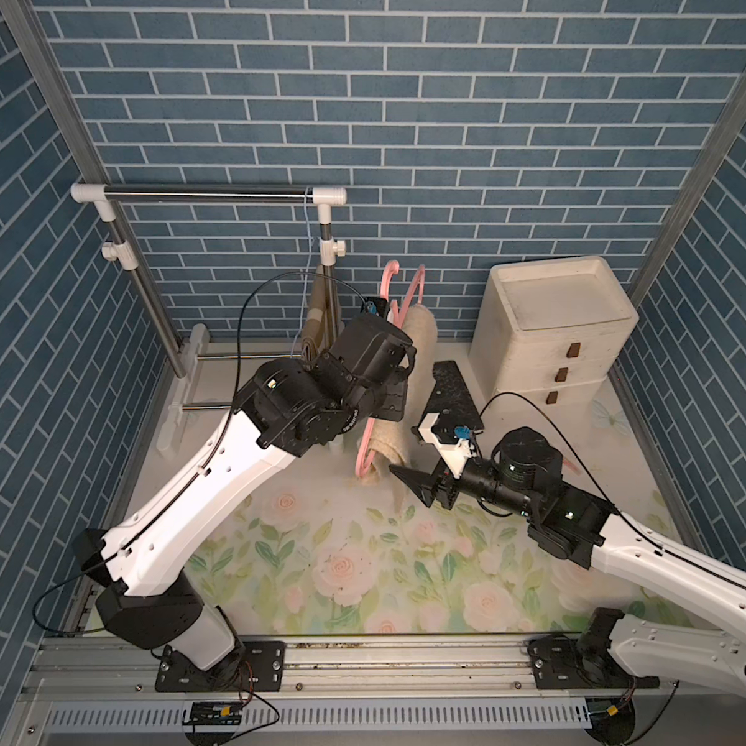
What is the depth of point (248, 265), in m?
1.090
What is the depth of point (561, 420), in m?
1.081
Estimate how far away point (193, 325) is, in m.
1.219
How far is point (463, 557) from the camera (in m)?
0.868
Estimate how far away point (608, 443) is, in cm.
104.0
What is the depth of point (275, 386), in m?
0.414
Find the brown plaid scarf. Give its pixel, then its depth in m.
(326, 313), 0.939 m
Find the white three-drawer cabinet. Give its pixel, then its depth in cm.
(547, 334), 90.9 cm
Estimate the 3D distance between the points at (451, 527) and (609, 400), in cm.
53.0
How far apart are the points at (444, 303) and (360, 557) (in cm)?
65.2
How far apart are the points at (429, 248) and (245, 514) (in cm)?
70.2
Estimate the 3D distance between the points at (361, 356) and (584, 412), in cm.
84.4
